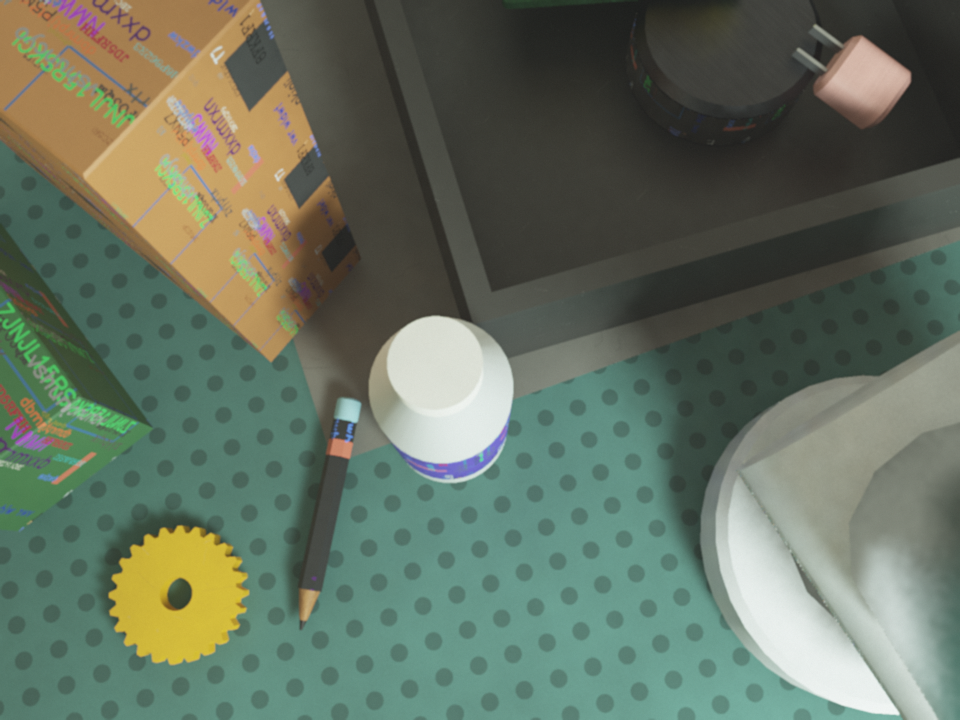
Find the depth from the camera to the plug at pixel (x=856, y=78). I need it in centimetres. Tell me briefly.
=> Approximately 39.4 cm.
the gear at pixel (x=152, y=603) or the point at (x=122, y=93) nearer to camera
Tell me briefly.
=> The point at (x=122, y=93) is in front.
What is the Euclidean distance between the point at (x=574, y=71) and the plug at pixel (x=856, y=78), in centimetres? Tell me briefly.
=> About 12.8 cm apart.
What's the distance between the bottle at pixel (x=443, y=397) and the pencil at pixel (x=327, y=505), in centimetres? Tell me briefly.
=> Straight line: 13.1 cm.
